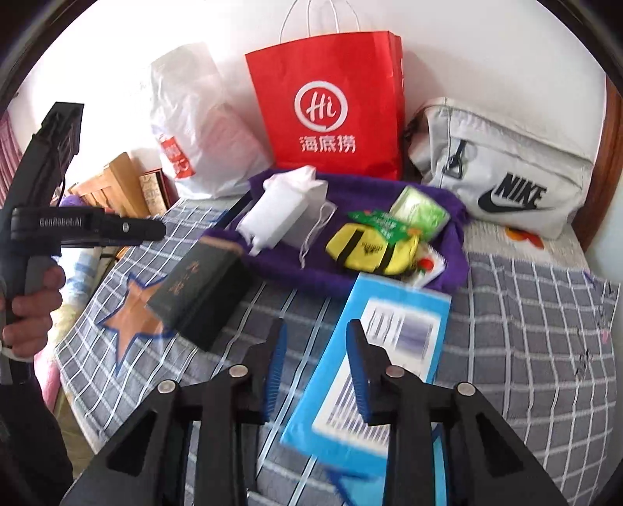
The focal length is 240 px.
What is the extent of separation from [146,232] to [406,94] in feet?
1.45

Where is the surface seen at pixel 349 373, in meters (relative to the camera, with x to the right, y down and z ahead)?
(0.023, 0.077, 0.158)

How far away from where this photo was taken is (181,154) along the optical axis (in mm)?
351

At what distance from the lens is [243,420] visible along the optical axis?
0.06 m

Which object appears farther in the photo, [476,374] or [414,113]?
[414,113]

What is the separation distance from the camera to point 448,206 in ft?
0.96

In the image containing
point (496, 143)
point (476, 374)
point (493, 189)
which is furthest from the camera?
point (493, 189)

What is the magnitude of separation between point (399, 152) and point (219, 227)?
304 millimetres

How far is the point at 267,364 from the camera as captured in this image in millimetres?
82

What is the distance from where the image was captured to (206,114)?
0.31 meters

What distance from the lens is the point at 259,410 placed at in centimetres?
6.3

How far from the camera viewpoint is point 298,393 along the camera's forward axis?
0.671ft

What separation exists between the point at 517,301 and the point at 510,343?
72 mm

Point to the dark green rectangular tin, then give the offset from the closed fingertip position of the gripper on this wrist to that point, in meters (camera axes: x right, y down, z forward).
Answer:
[199, 288], offset (-0.123, -0.012, 0.099)

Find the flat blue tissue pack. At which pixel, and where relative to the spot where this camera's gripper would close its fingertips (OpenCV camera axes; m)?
(389,331), offset (0.055, 0.015, 0.045)

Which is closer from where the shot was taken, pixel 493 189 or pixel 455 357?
pixel 455 357

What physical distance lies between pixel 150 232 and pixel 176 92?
0.989 feet

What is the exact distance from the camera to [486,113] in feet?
0.73

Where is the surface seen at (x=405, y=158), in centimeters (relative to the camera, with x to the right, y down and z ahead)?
(15.2, -18.4, 36.5)
